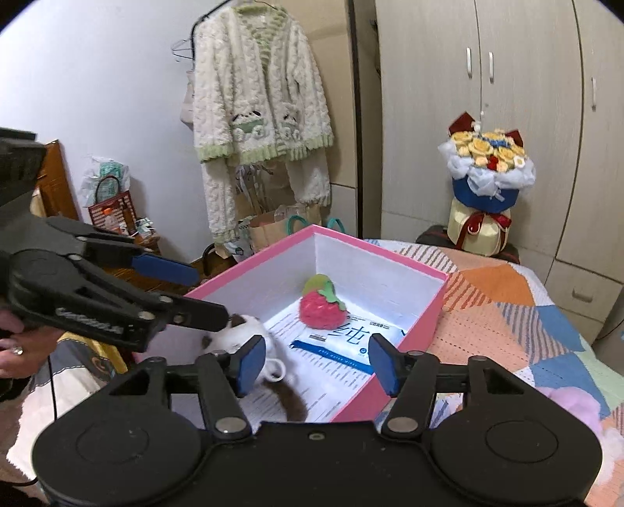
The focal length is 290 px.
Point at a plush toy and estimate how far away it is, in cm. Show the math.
Location: (321, 310)
Edges: (300, 302), (342, 302)
Span in the image = 342 - 300 = 42 px
Real span ~ 5.4 cm
Distance = focal length * real span / span in the image = 290 * 5.4 / 42 = 37.3 cm
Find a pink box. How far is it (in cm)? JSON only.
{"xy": [401, 291], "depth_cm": 35.2}
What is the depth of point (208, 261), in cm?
171.7
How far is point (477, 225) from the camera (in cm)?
71.7
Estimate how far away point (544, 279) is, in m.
0.831
